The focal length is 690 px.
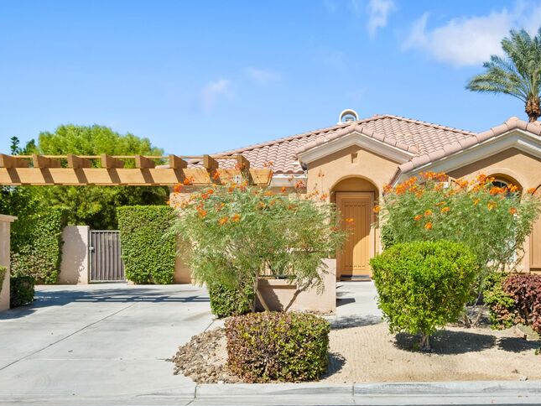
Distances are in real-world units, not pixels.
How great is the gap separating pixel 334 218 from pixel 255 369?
12.5ft

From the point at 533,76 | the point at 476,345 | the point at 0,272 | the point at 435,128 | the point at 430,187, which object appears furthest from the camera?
the point at 533,76

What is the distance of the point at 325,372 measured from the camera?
9064mm

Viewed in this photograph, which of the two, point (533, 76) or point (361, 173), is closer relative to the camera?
point (361, 173)

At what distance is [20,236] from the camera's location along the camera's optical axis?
58.8 feet

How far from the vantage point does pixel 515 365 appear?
9.07 m

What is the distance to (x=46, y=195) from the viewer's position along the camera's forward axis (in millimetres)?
25195

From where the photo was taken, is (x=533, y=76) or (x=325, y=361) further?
(x=533, y=76)

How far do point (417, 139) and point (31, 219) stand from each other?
10957 mm

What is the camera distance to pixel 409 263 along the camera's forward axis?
9.09 meters

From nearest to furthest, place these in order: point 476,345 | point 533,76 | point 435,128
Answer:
point 476,345, point 435,128, point 533,76

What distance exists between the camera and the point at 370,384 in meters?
8.50

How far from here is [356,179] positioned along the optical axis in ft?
63.3

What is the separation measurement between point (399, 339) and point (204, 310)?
5798 millimetres

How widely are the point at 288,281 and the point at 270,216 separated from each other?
103 inches

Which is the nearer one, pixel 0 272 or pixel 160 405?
pixel 160 405

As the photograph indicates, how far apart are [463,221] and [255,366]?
435 centimetres

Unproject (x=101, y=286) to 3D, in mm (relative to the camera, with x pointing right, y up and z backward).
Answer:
(-5144, -2551, -21585)

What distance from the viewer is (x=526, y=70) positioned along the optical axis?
27.5 metres

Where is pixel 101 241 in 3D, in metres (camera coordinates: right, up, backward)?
(-5.38, -1.22, -22.60)

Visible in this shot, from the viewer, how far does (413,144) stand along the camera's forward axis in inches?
770

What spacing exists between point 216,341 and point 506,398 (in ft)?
14.8

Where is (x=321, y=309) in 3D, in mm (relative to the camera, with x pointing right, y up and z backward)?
(1023, -2131, -13728)
